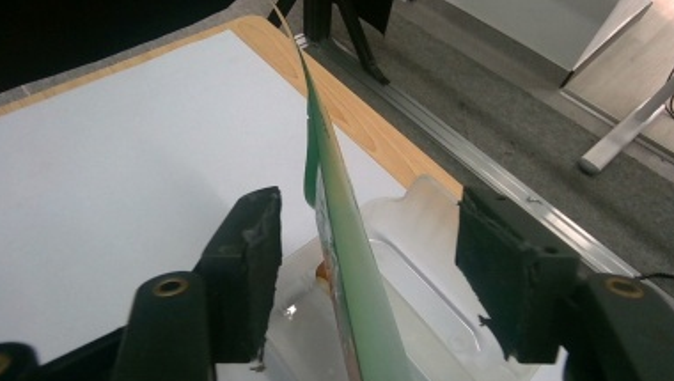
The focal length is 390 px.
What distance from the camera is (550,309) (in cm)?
7.1

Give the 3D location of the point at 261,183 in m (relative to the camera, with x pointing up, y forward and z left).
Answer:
(0.007, 0.358, 0.070)

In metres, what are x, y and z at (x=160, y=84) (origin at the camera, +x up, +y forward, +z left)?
(0.116, 0.419, 0.192)

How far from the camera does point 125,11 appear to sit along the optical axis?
3.628 feet

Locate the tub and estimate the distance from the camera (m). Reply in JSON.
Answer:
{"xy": [423, 275], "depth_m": 0.307}

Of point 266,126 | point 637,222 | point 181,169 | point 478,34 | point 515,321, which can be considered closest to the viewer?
point 515,321

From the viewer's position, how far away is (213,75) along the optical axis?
0.43 meters

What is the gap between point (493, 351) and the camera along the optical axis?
0.917ft

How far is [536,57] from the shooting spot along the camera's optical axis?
1.50 meters

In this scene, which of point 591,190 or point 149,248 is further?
point 591,190

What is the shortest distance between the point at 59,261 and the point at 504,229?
341 millimetres

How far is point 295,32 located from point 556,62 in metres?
1.02

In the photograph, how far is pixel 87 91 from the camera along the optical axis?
1.329 feet

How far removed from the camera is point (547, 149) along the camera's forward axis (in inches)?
51.11

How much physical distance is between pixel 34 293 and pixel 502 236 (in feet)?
1.12

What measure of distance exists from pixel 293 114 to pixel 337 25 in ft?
4.43

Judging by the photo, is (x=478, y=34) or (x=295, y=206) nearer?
(x=295, y=206)

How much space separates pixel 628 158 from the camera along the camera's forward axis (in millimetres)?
1298

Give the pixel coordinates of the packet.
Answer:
[339, 275]
